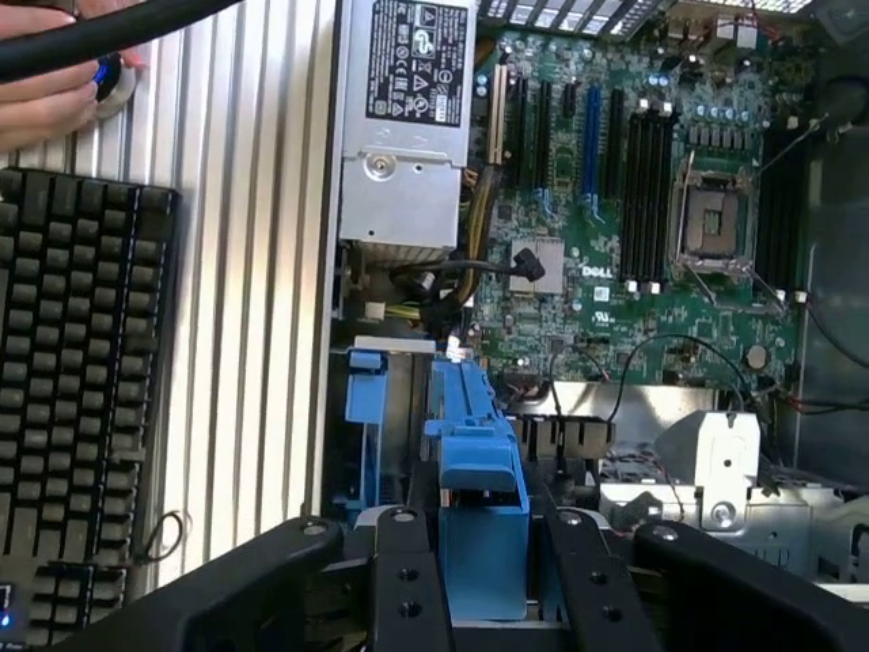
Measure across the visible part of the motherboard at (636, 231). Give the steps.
Real size ~ 26.1 cm
Edges: (632, 349), (643, 43)
Size in pixels = sqrt((643 - 632)**2 + (349 - 43)**2) = 306 px
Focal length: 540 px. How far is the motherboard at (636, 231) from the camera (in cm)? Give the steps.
Distance from the camera = focal length * real size / size in pixels = 540 * 26.1 / 306 = 46.1 cm
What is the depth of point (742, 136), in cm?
46.2
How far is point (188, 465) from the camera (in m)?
0.44
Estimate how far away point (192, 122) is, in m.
0.43
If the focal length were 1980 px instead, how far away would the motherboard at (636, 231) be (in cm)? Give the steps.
Distance from the camera = focal length * real size / size in pixels = 1980 * 26.1 / 306 = 168.9 cm
